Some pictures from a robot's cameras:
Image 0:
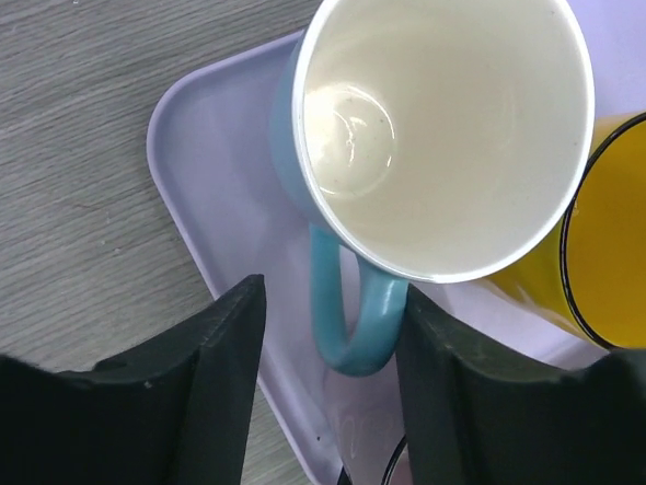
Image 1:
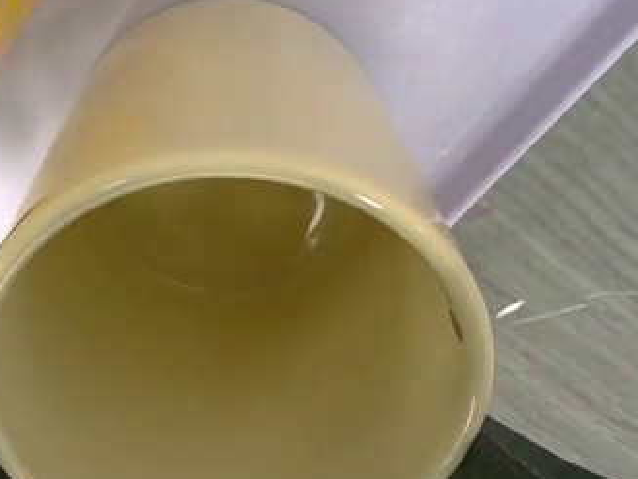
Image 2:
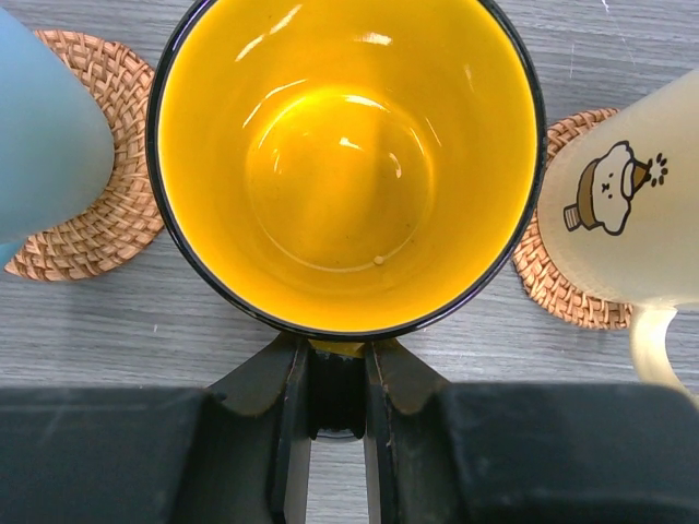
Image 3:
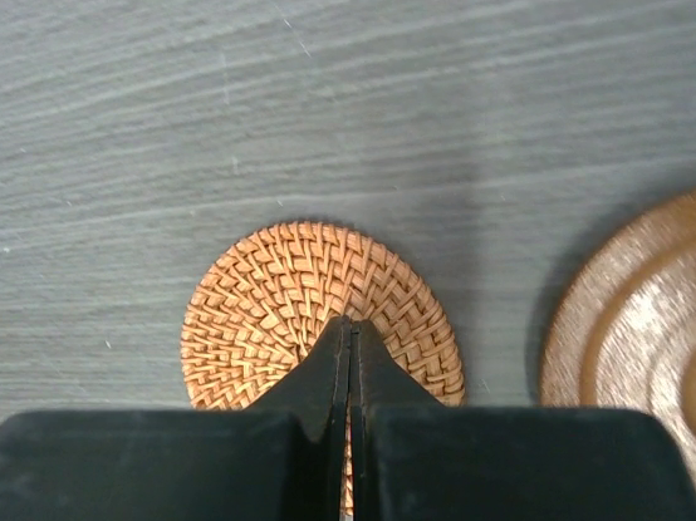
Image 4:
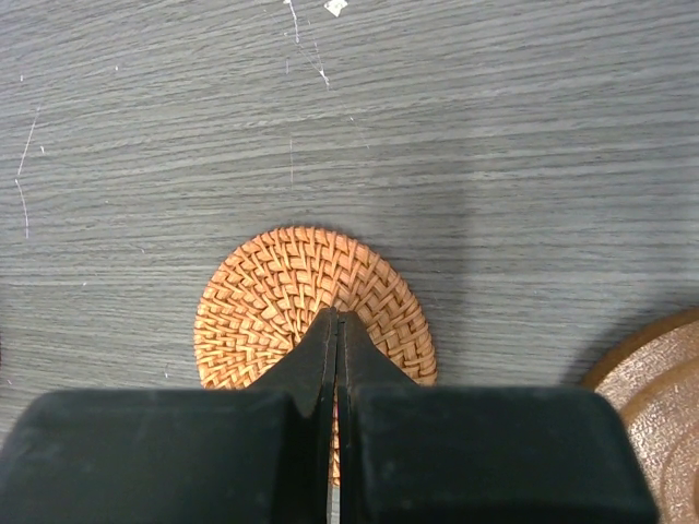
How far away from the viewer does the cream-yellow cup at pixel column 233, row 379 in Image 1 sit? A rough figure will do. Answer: 168 millimetres
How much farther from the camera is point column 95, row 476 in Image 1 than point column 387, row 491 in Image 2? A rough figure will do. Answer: 59 millimetres
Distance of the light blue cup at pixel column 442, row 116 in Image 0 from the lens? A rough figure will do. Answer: 154 millimetres
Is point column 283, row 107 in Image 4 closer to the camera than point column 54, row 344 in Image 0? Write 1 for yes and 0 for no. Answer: 1
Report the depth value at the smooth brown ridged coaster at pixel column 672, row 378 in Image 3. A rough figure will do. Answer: 123 millimetres
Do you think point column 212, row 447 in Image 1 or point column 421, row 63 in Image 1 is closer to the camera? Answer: point column 212, row 447 in Image 1
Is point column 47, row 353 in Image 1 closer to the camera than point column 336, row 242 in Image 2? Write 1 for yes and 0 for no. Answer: 1
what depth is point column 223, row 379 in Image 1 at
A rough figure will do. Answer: 168 millimetres
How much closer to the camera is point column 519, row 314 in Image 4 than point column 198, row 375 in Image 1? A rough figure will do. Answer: 28 millimetres
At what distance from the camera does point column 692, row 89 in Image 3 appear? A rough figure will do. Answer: 123 millimetres
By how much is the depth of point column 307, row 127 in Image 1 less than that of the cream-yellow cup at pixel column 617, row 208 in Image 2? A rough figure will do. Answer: 35 millimetres
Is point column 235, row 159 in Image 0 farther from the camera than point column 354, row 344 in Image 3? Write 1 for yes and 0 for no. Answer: 1
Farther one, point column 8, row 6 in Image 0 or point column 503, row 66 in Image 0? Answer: point column 8, row 6 in Image 0
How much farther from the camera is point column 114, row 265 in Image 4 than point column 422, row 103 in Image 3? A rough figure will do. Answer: 49 millimetres
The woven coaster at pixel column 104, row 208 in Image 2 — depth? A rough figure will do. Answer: 177 millimetres
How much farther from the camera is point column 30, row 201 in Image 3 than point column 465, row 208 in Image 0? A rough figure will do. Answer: 59 millimetres
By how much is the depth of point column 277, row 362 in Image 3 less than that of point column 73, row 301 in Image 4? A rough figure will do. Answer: 42 millimetres
